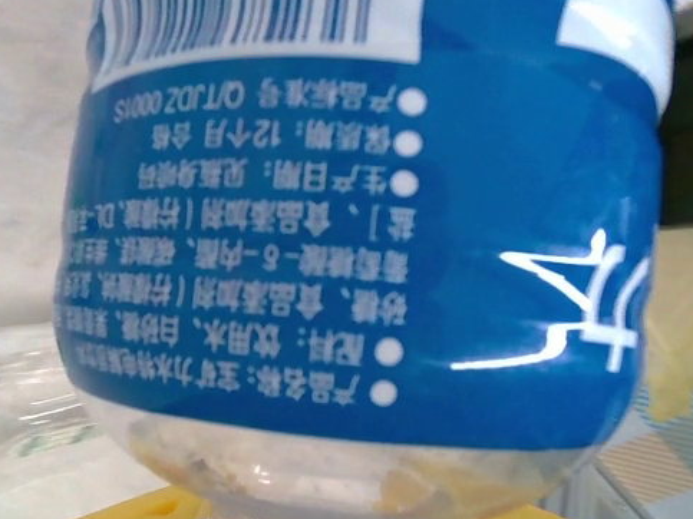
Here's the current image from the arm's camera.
The spot at <121, 396> sits 6.1 cm from the camera.
The z-distance from the camera to the spot at <10, 470> is 27.0 cm.
The camera's distance to the spot at <606, 462> comes out to 69.6 cm.
